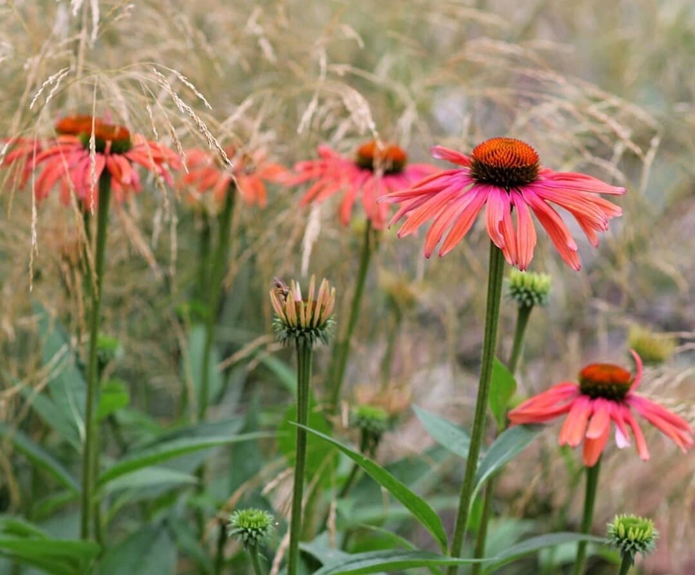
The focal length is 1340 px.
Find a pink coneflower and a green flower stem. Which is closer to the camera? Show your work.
Pink coneflower: at (501, 193), depth ~ 54.3 cm
Green flower stem: at (94, 365), depth ~ 64.9 cm
Compare the depths: 54.3 < 64.9
Answer: pink coneflower
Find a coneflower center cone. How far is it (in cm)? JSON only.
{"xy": [504, 163], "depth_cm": 55.1}
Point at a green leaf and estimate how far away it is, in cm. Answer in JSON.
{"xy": [168, 453], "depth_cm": 67.3}
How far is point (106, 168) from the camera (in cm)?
63.8
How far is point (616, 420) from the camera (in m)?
0.607
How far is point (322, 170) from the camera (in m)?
0.740
